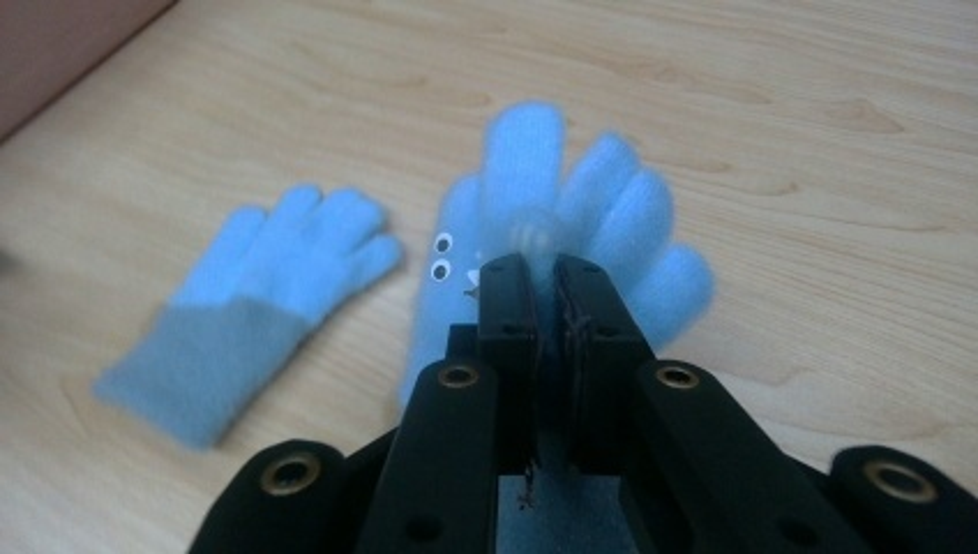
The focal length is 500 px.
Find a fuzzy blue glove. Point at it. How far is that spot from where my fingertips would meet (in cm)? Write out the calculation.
Where the fingertips would meet: at (527, 305), depth: about 11.2 cm
Fuzzy blue glove: at (289, 259), depth: about 22.3 cm
Forward = object depth - fingertip depth = 22.3 - 11.2 = 11.1 cm
Right of the fingertips: about -9.7 cm
Down from the fingertips: about -1.4 cm
Distance = sqrt(forward^2 + right^2 + down^2) = sqrt(11.1^2 + (-9.7)^2 + (-1.4)^2) = 14.8 cm
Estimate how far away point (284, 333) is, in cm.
20.4
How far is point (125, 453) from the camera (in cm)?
19.5
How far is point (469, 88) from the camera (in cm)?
29.2
